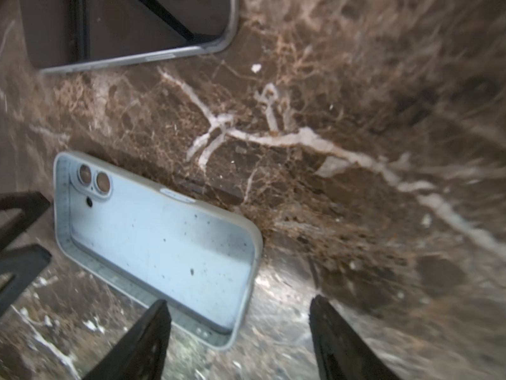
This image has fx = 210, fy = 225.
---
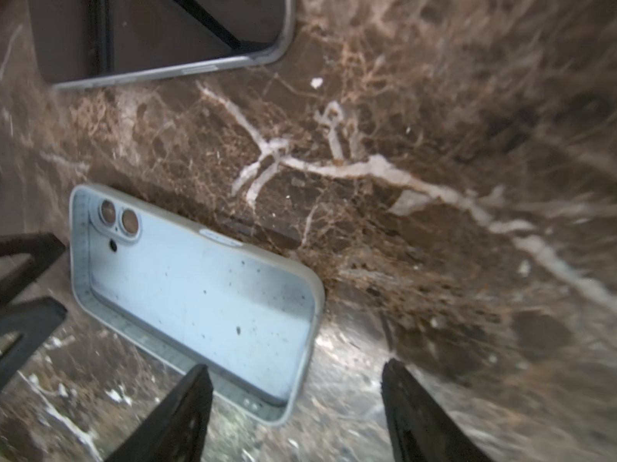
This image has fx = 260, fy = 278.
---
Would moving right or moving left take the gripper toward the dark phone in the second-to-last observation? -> left
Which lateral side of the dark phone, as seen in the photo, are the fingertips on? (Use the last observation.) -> right
